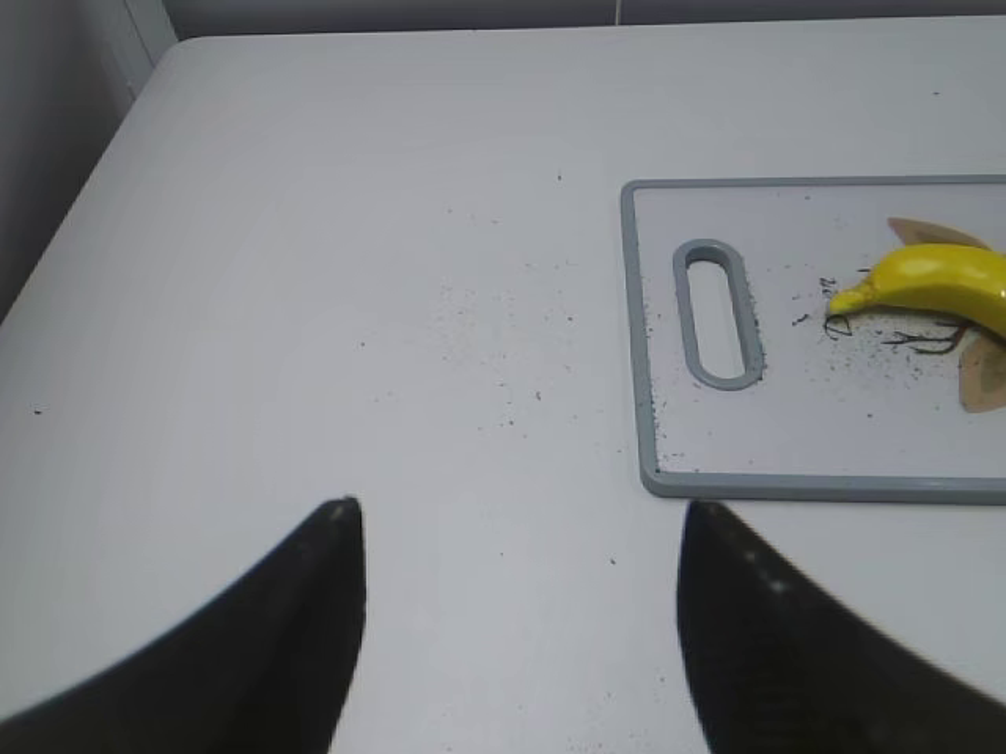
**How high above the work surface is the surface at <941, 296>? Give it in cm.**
2.3

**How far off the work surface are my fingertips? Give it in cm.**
21.8

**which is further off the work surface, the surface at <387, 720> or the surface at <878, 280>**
surface at <878, 280>

